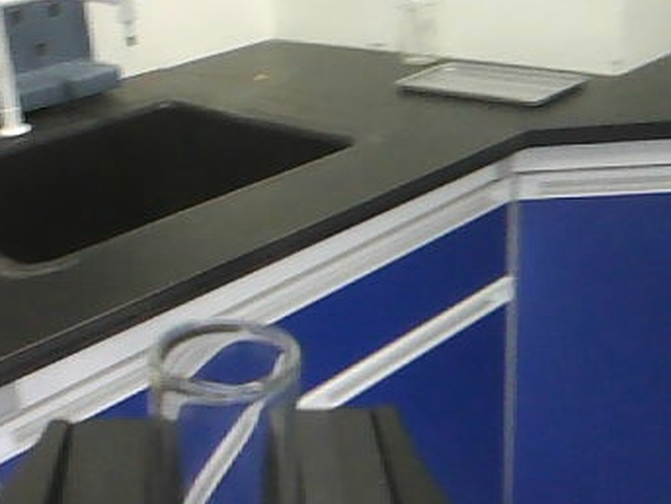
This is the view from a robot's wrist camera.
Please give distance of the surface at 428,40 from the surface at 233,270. around 0.89 m
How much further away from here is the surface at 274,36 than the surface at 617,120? around 0.66 m
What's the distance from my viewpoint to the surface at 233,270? around 0.94 m
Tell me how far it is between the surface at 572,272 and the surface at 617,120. around 0.22 m
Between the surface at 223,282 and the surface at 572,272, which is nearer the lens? the surface at 223,282
